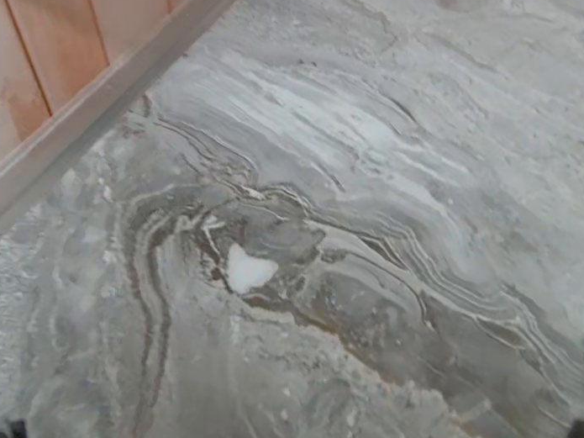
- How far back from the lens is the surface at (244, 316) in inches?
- Approximately 8.5 in.
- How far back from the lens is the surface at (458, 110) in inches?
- Approximately 10.9 in.
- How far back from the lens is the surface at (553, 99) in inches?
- Approximately 10.9 in.
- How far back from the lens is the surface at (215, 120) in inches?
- Approximately 11.2 in.
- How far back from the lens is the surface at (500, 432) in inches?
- Approximately 7.4 in.
